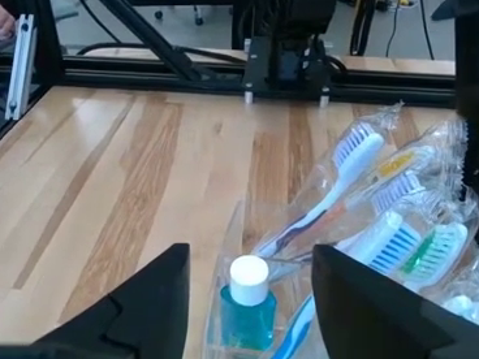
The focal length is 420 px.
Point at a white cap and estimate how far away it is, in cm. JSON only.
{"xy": [250, 267], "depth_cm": 24.5}
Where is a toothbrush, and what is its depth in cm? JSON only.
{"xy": [359, 146], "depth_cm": 20.8}
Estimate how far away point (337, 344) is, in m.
0.09
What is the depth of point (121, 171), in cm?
47.4
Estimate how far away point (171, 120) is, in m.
0.56
